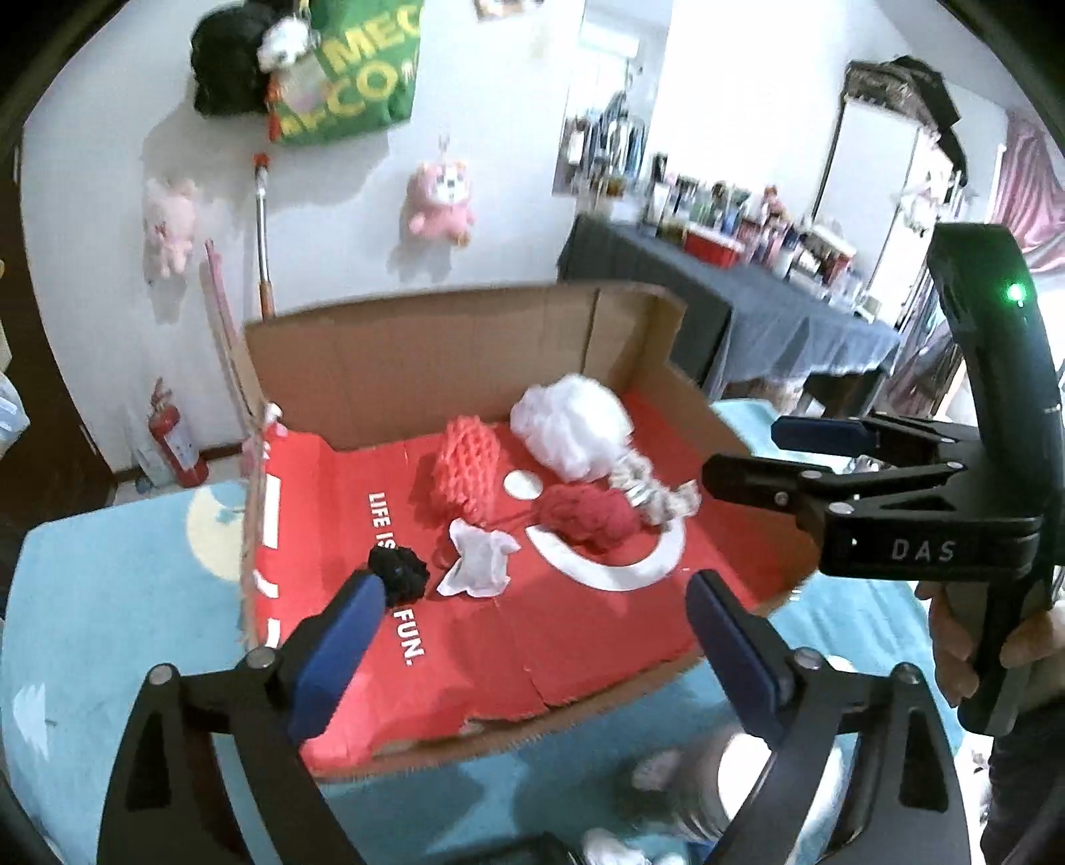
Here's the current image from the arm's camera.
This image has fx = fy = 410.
Can I get the width of the red knitted plush seen at (467, 458)? Use a full sentence. Edge to edge, the red knitted plush seen at (467, 458) spans 44mm.
Need the red knitted plush seen at (467, 458)'s length. Use a full sentence. At full length, the red knitted plush seen at (467, 458) measures close to 72mm.
